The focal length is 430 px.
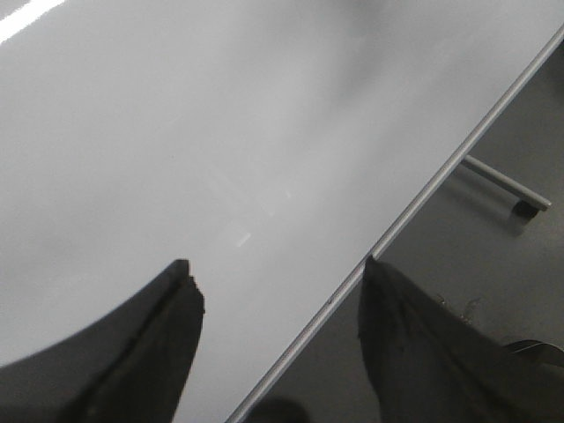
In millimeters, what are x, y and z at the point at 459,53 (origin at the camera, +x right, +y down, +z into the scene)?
(197, -154, 485)

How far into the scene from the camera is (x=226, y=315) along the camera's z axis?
389mm

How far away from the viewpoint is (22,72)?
0.873 ft

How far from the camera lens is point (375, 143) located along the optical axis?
0.45 m

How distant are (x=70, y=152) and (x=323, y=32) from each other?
23.0 cm

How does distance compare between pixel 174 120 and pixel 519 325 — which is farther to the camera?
pixel 519 325

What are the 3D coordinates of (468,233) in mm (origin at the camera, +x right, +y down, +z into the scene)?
(518, 117, 1213)

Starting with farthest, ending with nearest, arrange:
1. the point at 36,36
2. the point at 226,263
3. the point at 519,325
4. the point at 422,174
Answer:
the point at 519,325 > the point at 422,174 > the point at 226,263 > the point at 36,36

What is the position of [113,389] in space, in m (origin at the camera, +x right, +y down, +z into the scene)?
(-0.026, 0.030, 0.066)

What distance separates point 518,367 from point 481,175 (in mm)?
1334

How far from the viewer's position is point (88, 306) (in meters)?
0.32

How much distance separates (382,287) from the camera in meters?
0.10

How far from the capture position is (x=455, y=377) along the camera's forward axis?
2.75 inches

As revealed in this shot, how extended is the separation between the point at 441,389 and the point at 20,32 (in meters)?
0.29

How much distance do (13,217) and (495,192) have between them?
4.128ft

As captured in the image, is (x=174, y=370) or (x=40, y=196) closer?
(x=174, y=370)

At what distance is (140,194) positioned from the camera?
12.75 inches

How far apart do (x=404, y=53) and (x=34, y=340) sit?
40.6 cm

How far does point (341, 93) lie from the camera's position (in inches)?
16.00

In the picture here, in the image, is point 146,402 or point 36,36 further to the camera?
point 36,36

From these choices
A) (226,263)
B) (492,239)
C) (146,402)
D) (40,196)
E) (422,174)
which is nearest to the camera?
(146,402)

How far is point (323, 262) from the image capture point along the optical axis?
44.3 centimetres
